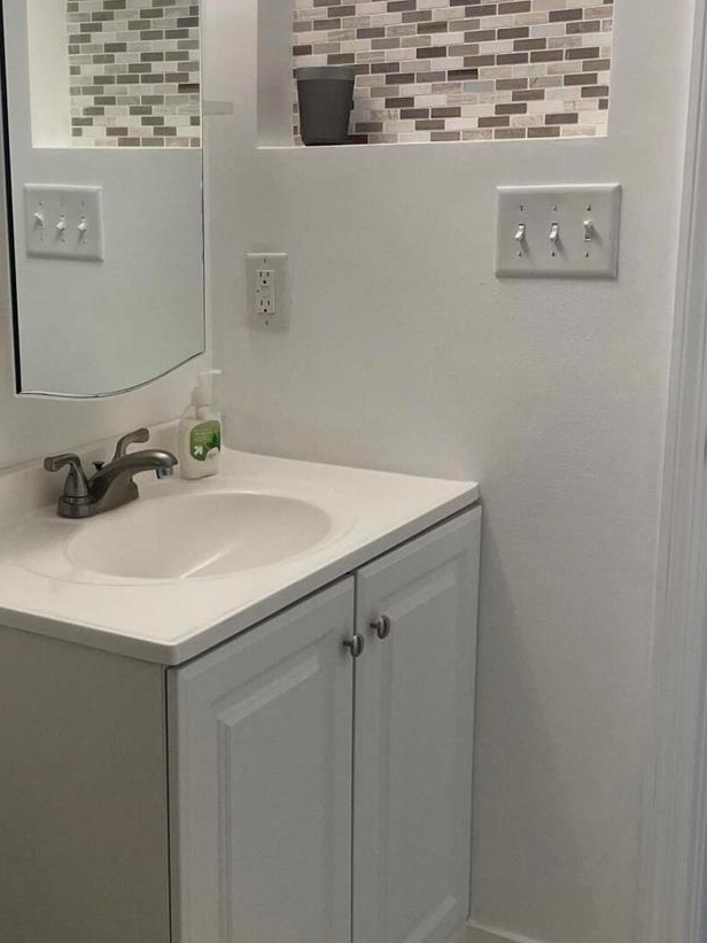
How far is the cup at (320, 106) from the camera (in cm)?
199.5
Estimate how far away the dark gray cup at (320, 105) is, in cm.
199.5
